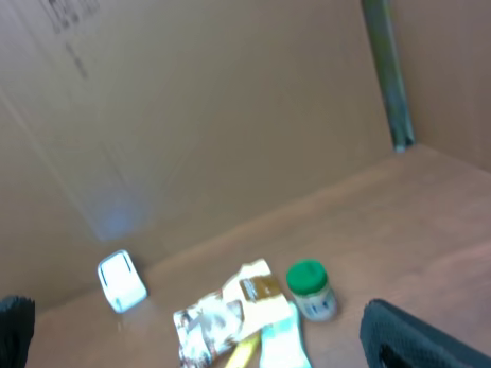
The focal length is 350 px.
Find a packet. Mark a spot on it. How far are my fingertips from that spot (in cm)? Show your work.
Where the fingertips would meet: at (197, 315), depth ≈ 9.5 cm
Packet: at (245, 307), depth ≈ 58.2 cm
Forward = object depth - fingertip depth = 58.2 - 9.5 = 48.7 cm
Right of the fingertips ≈ 8.0 cm
Down from the fingertips ≈ 16.4 cm
Straight-line distance = √(forward² + right² + down²) = √(48.7² + 8.0² + 16.4²) = 52.0 cm
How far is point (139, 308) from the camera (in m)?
0.828
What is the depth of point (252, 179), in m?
0.889
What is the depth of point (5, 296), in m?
1.004
